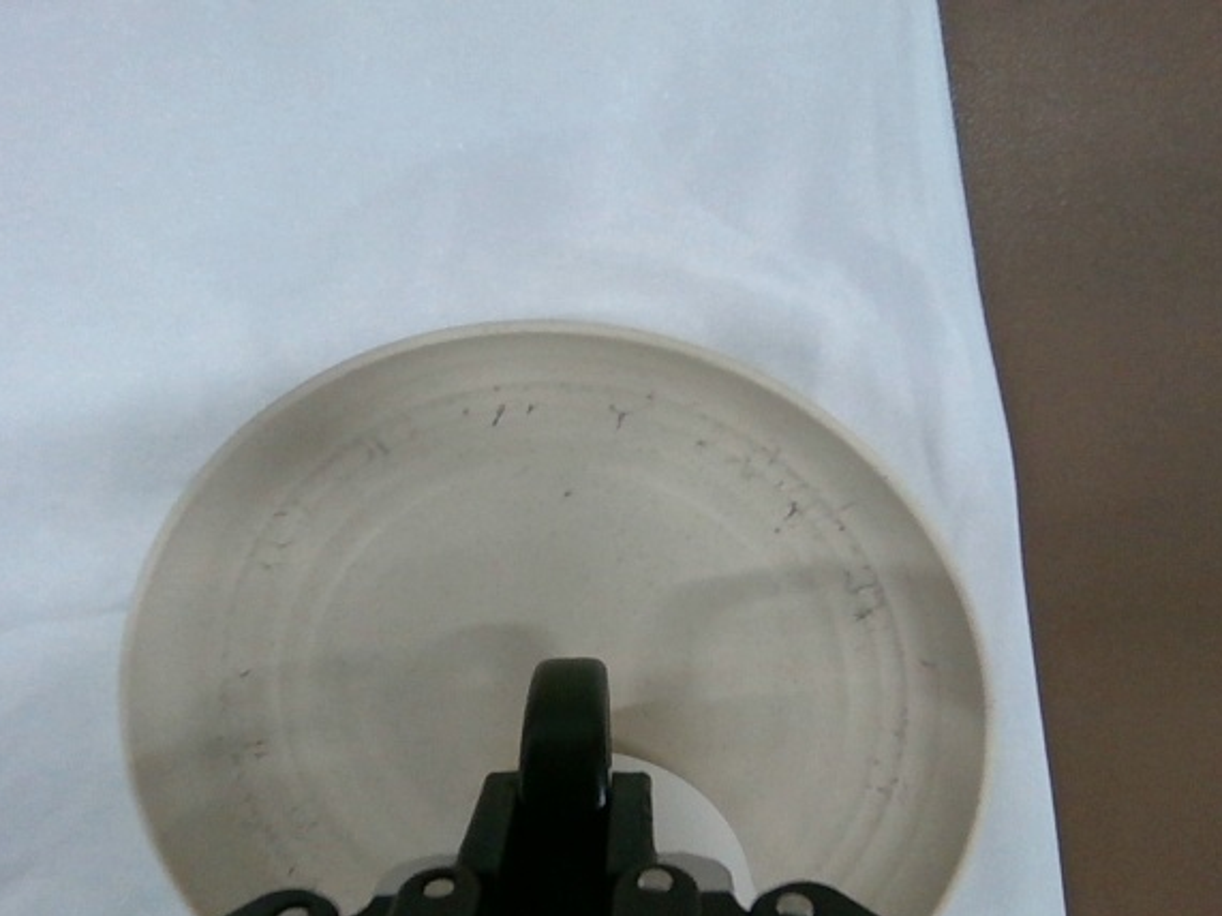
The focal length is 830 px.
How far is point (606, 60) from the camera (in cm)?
20.0
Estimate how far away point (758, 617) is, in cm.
22.8
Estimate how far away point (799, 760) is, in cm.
23.7
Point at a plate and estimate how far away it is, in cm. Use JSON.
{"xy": [471, 504], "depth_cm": 22.3}
